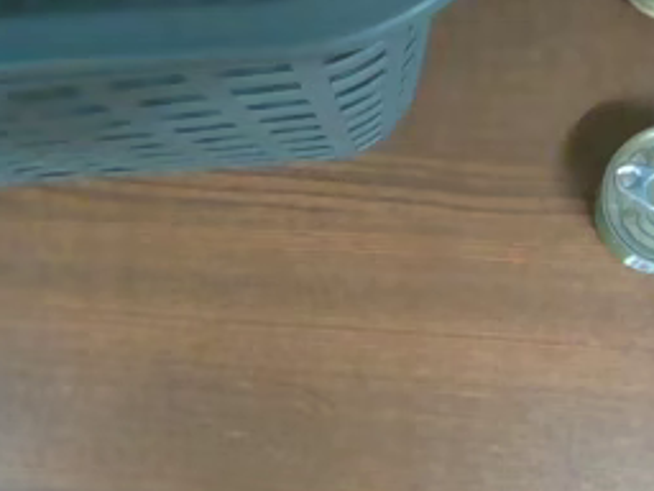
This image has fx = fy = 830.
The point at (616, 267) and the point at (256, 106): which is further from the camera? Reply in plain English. The point at (616, 267) is deeper.
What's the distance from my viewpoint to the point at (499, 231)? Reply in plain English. That's 0.472 meters.
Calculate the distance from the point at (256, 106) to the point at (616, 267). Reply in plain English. About 0.240 meters apart.
